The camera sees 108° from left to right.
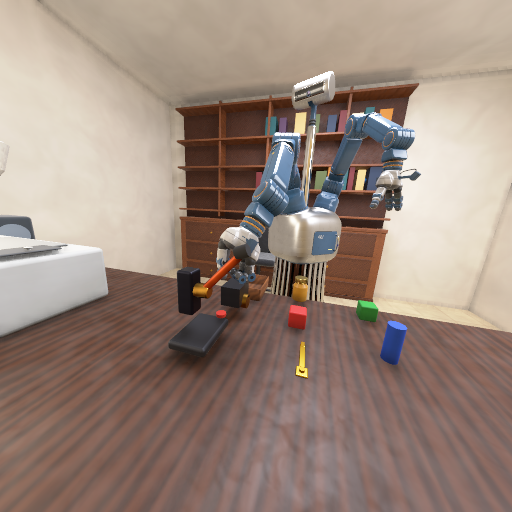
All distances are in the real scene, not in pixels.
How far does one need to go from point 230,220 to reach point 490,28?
9.771ft

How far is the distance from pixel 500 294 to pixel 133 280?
139.27 inches

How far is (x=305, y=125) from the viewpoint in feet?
7.829

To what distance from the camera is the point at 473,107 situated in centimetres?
204.9

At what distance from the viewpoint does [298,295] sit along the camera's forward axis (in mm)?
699

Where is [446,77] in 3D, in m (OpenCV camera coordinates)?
(2.120, -1.986, 2.057)

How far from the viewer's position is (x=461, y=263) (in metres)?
2.362

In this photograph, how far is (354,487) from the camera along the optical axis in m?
0.227

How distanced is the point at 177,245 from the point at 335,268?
2.730 metres

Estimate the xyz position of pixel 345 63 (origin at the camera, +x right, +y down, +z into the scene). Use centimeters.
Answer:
(95.0, -204.2, 196.1)

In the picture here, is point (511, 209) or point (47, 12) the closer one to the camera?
point (47, 12)

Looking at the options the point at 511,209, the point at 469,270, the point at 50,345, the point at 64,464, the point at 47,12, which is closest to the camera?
the point at 64,464

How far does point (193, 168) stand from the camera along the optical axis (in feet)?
9.257

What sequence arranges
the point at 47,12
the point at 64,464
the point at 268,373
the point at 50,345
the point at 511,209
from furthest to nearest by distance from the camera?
the point at 511,209, the point at 47,12, the point at 50,345, the point at 268,373, the point at 64,464

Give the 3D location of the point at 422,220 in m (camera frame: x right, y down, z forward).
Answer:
(2.143, -0.457, 2.378)

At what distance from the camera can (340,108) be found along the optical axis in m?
2.322

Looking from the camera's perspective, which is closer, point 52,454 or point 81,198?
point 52,454

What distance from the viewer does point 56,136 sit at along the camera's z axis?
1.709 metres

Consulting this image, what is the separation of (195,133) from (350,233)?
107.79 inches

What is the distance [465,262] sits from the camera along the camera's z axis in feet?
7.708

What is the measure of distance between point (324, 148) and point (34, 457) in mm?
3032

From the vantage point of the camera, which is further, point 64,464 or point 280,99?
point 280,99

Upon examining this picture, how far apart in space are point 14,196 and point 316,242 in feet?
7.819
